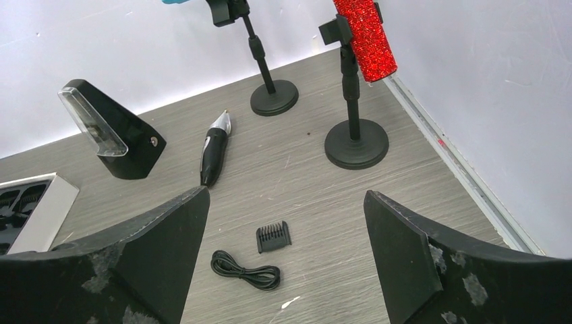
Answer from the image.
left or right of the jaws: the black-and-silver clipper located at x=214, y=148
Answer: Left.
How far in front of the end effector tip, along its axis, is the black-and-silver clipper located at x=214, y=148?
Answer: 28.5cm.
